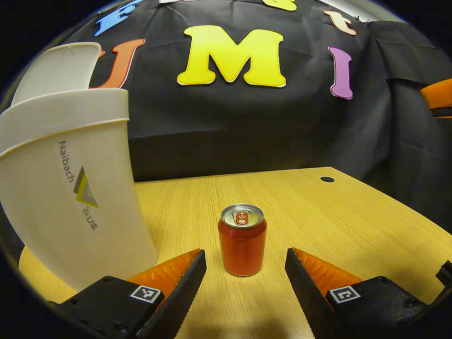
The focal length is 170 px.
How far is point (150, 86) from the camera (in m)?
0.367
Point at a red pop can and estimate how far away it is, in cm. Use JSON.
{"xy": [242, 225], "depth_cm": 18.4}
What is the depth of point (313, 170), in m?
0.659
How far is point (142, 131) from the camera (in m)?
0.419
